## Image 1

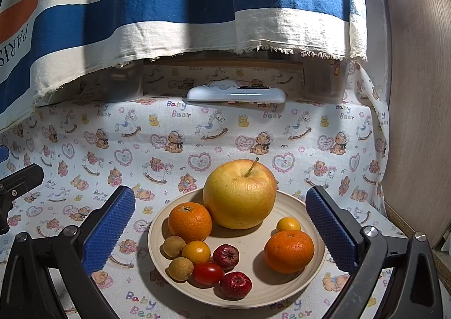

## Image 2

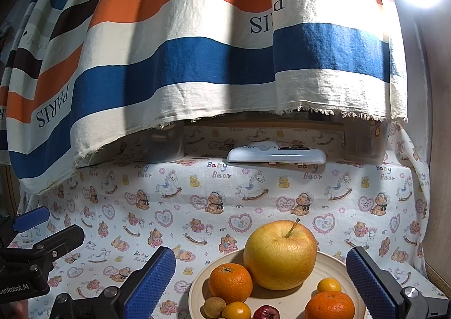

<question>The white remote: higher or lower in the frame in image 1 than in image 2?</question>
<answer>higher</answer>
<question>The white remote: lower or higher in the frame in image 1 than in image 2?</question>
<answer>higher</answer>
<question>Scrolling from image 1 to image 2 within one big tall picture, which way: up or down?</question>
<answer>up</answer>
